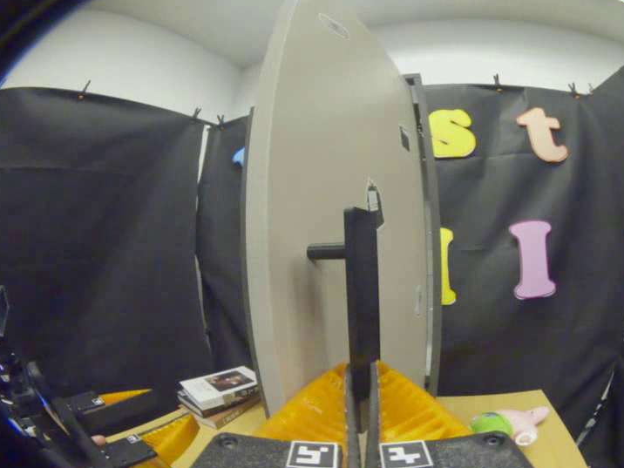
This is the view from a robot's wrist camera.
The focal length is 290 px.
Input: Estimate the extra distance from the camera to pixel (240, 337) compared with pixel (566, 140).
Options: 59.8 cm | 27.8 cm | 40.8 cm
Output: 59.8 cm
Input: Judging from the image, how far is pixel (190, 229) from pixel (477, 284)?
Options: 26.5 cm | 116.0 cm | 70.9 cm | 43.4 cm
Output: 116.0 cm
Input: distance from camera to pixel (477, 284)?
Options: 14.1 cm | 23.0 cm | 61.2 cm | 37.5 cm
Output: 61.2 cm
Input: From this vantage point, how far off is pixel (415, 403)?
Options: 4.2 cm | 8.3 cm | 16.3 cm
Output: 8.3 cm
